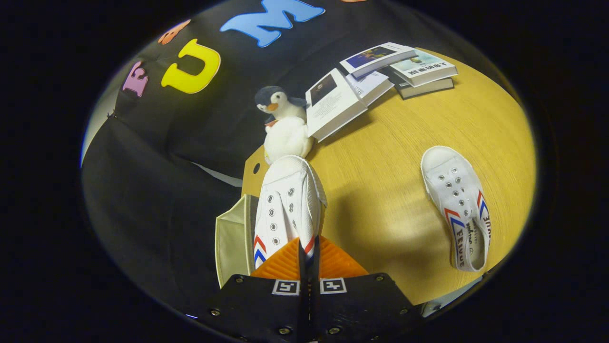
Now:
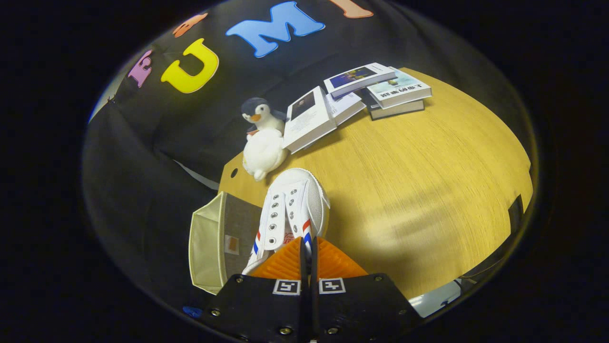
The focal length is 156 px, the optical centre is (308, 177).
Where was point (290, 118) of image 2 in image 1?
[311, 103]
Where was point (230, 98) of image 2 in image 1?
[241, 91]
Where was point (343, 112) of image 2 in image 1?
[371, 92]
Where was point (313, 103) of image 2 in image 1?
[334, 85]
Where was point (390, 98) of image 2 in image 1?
[419, 76]
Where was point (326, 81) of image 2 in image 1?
[343, 62]
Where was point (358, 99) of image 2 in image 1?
[385, 77]
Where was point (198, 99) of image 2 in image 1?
[206, 97]
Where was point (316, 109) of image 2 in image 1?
[339, 91]
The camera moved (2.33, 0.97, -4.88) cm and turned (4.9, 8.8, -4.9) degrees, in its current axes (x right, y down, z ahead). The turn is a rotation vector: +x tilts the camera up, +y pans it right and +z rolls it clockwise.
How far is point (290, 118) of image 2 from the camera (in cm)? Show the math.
Match in image 1: (311, 103)
Lens distortion: too large to triangulate
Estimated depth ≈ 50.5 cm
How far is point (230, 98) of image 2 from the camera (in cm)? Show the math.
Match in image 1: (241, 91)
Lens distortion: too large to triangulate
Estimated depth ≈ 59.2 cm
